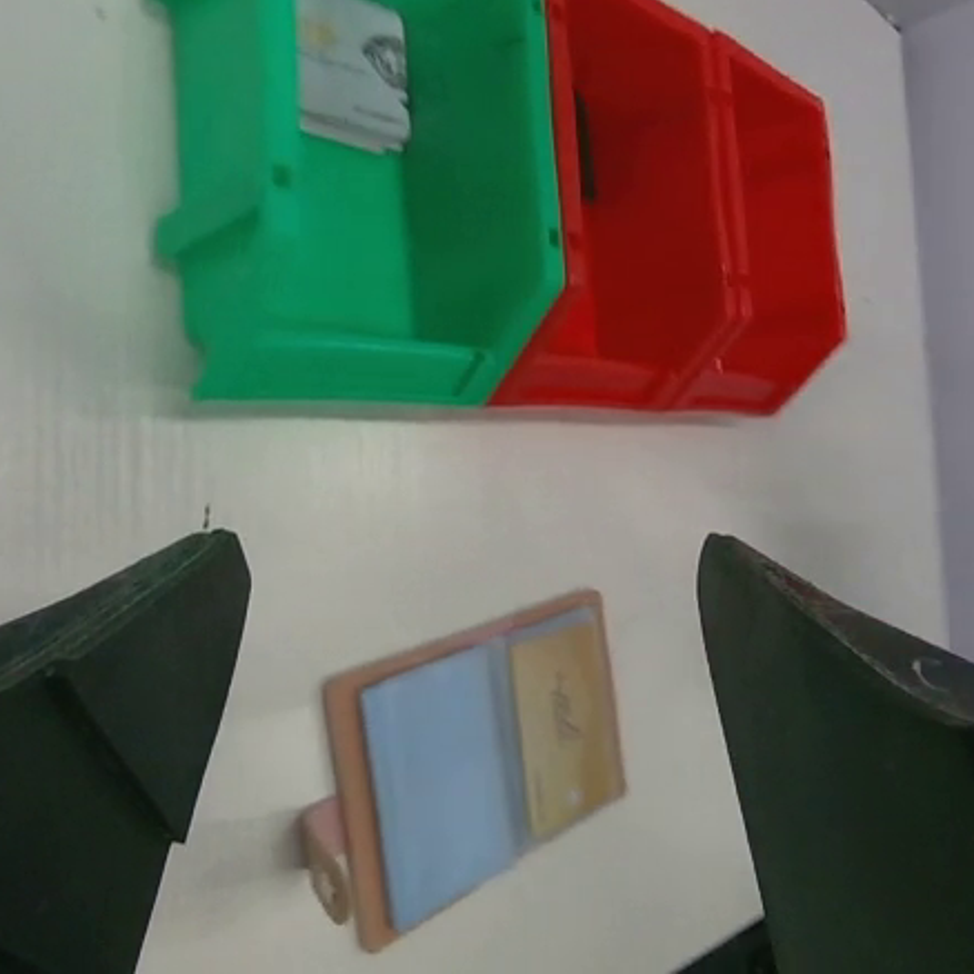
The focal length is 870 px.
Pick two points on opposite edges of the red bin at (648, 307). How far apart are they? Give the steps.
Actual size ≈ 17.6 cm
Edge pixels: (613, 405), (657, 0)
Size in pixels = √((657 − 613)² + (405 − 0)²) = 407 px
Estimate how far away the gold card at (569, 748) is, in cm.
40.5
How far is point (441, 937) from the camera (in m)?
0.348
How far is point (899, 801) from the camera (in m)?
0.073
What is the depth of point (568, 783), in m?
0.401
